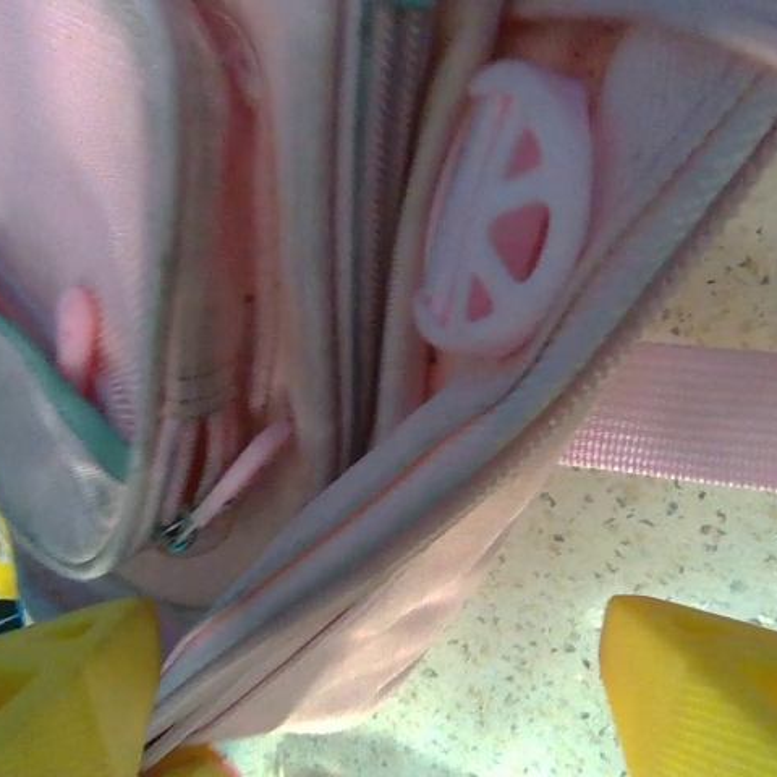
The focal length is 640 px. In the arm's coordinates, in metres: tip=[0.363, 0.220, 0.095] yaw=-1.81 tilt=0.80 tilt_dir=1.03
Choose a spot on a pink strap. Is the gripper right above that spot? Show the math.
Pink strap: at (726, 424)
Where the gripper would land: (439, 592)
Error right in the image ~ 0.022 m
Error up in the image ~ 0.019 m
Image right, in the arm's axes = (cos(yaw), sin(yaw)) = (cos(-1.81), sin(-1.81)) = (-0.237, -0.972)
Image up, in the arm's axes = (-sin(yaw), cos(yaw)) = (0.972, -0.237)
Move = error right * image right + error up * image up = 0.022 * (-0.237, -0.972) + 0.019 * (0.972, -0.237) = (0.013, -0.026) m
Goal = tip + move = (0.363, 0.220) + (0.013, -0.026) = (0.376, 0.194) m
Distance to move = sqrt(0.013**2 + (-0.026)**2) = 0.029 m
Lined up (within 0.02 m)? 0.029 >= 0.02, so no
